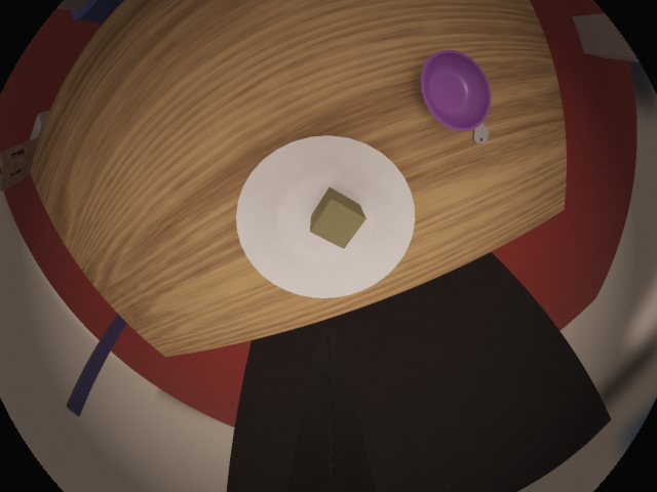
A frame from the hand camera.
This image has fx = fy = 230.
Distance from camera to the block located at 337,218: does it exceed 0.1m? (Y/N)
Y
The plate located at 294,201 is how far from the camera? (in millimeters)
217
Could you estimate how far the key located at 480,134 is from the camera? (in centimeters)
18.2
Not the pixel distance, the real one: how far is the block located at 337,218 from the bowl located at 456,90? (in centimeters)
17.9
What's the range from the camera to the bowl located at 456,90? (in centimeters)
15.9
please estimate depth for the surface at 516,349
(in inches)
13.5
